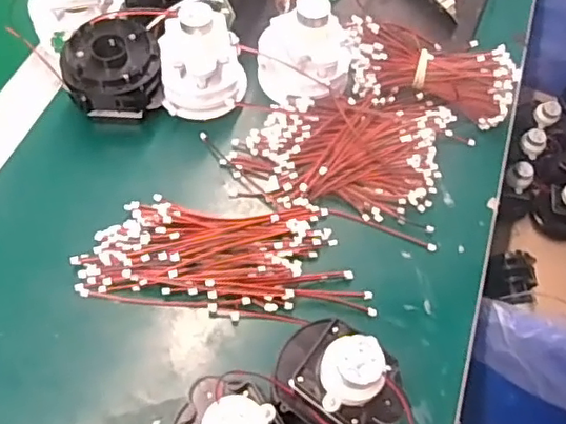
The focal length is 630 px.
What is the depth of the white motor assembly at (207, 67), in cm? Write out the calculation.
Endpoints: (201, 0), (201, 121)
Physical size ~ 9.0 cm
Size in pixels = 121 - 0 = 121 px
Distance from the camera = focal length * physical size / size in pixels = 630 * 9.0 / 121 = 46.9 cm
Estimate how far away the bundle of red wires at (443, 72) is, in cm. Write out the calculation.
Endpoints: (354, 58), (516, 92)
Physical size ~ 12.9 cm
Size in pixels = sqrt((516 - 354)**2 + (92 - 58)**2) = 166 px
Distance from the camera = focal length * physical size / size in pixels = 630 * 12.9 / 166 = 49.0 cm
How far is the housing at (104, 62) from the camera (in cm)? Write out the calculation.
Endpoints: (59, 65), (160, 65)
Physical size ~ 7.6 cm
Size in pixels = 160 - 59 = 101 px
Distance from the camera = focal length * physical size / size in pixels = 630 * 7.6 / 101 = 47.4 cm
